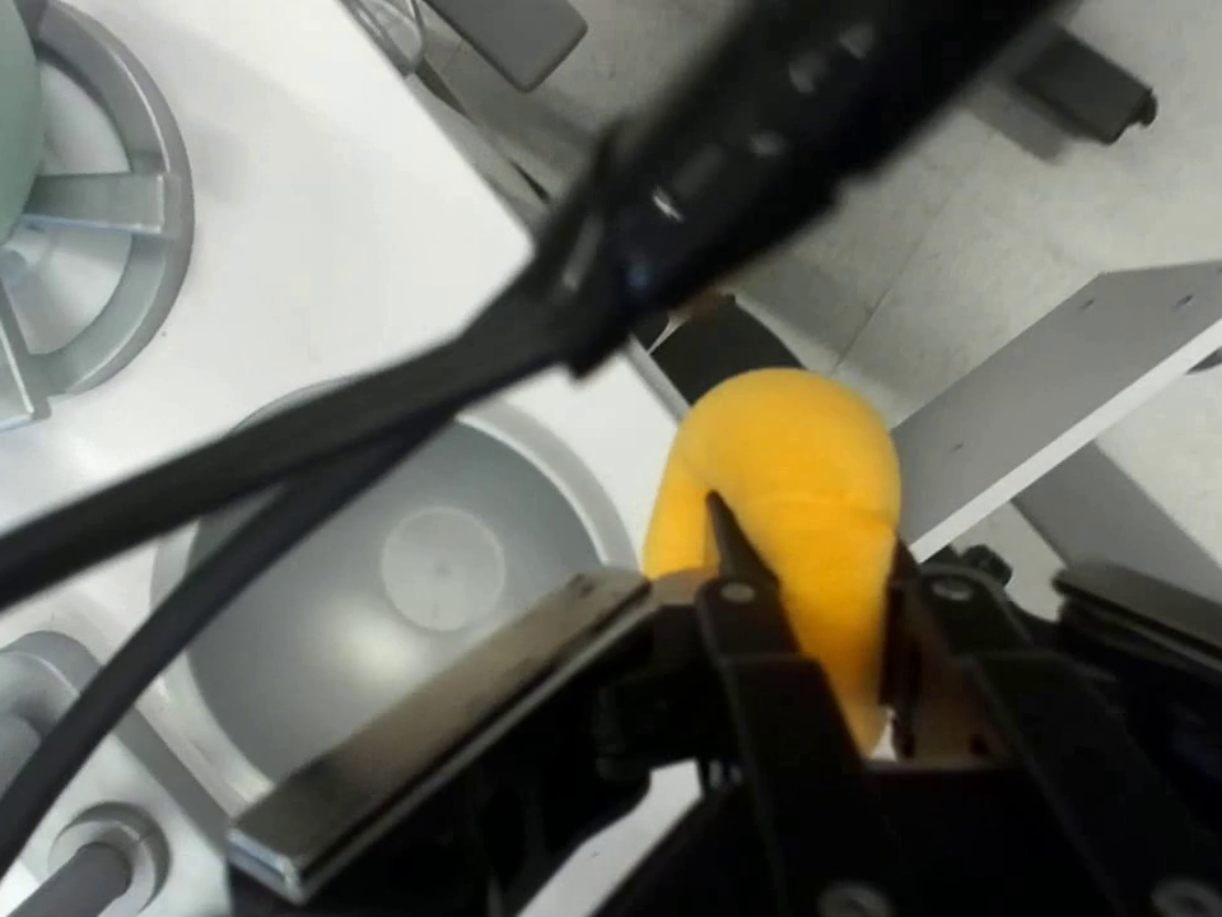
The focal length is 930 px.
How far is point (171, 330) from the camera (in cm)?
30.3
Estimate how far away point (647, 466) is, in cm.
30.1
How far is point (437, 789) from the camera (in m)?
0.092
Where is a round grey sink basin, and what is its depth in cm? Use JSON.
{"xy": [475, 530], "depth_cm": 32.7}
